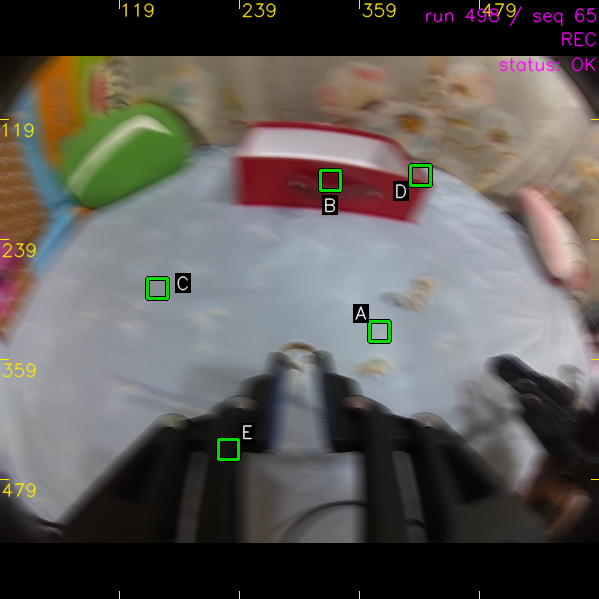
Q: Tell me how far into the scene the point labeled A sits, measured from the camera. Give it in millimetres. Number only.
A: 227
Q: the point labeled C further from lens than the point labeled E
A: Yep.
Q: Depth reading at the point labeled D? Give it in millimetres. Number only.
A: 338
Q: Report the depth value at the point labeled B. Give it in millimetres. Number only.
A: 325
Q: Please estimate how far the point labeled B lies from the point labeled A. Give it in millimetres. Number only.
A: 243
